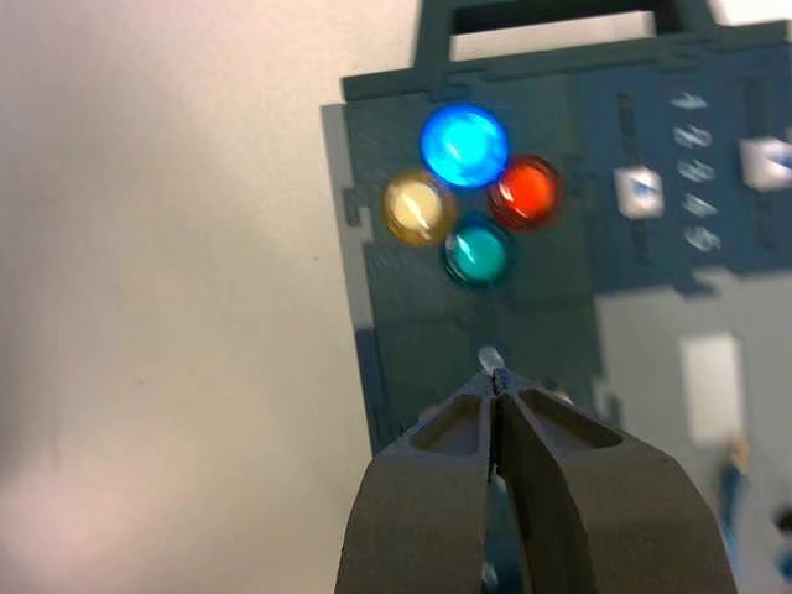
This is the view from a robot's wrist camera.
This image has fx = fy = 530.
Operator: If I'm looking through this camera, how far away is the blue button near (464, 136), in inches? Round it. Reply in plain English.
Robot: The camera sees the blue button near (464, 136) at a depth of 9 in.
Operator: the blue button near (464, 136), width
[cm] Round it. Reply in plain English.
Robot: A gripper closing on the blue button near (464, 136) needs an opening of about 4 cm.
